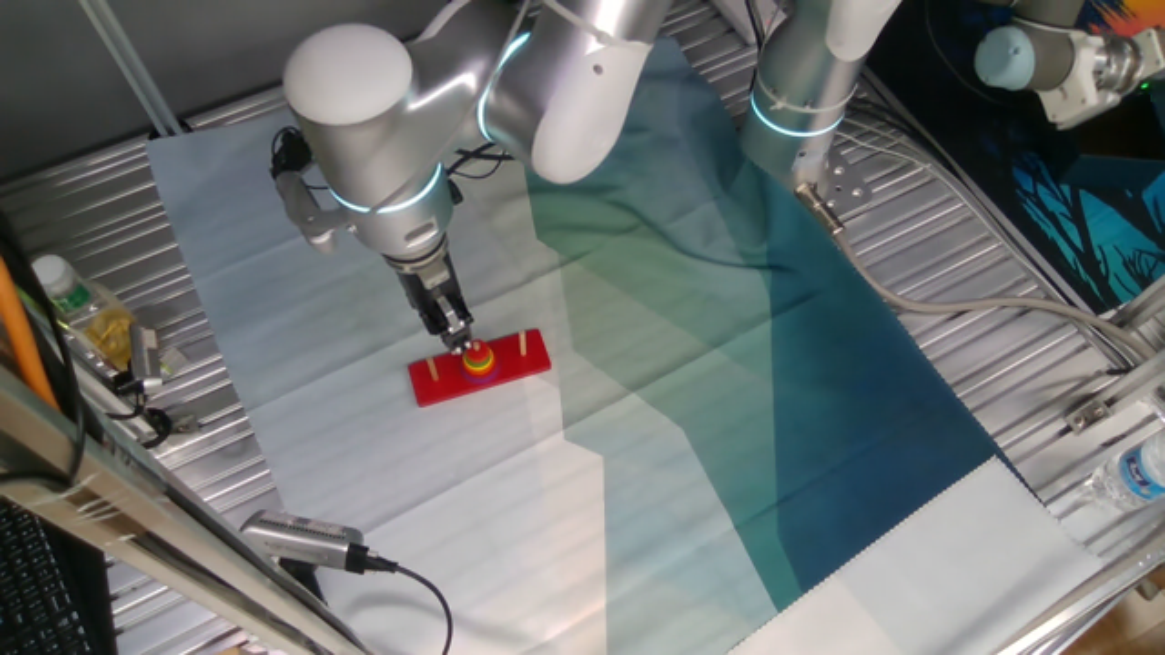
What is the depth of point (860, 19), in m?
0.910
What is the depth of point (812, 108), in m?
1.044
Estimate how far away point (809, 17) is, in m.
0.938
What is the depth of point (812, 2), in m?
0.916
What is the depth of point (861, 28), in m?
0.931
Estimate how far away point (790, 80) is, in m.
1.018
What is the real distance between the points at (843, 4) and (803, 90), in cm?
14.5
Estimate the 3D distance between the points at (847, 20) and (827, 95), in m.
0.131
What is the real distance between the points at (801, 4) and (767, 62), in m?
0.109
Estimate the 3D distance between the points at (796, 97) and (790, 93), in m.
0.008
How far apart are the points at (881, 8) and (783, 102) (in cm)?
16.6
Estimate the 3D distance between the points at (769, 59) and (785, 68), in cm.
3.0
